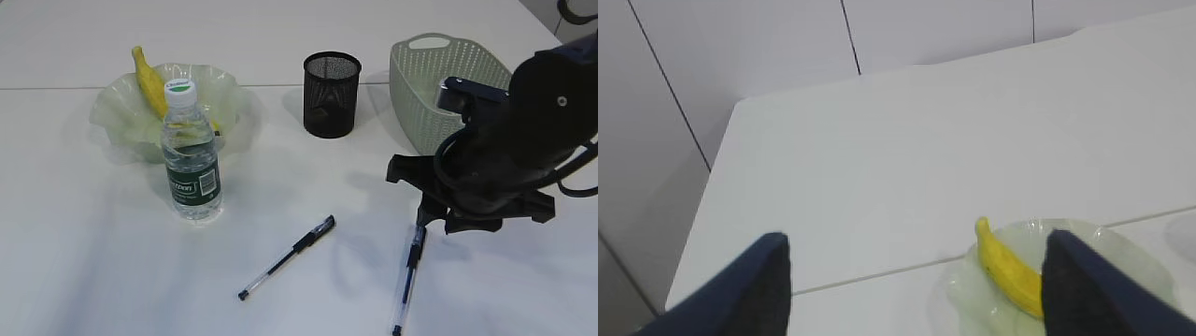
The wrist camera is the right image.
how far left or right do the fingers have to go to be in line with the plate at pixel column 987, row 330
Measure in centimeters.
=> Probably 8.0 centimeters right.
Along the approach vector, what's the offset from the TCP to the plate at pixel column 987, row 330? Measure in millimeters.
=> It's 317 millimeters.
